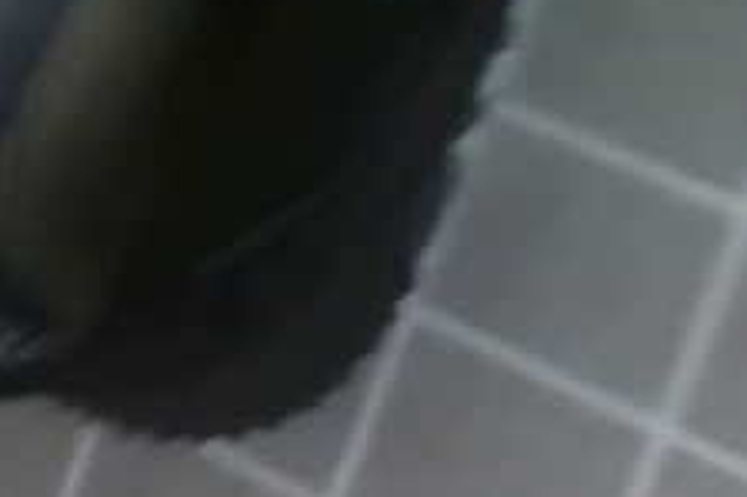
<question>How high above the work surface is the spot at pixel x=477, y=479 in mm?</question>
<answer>It's 0 mm up.</answer>
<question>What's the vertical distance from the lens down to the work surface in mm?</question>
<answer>It's 326 mm up.</answer>
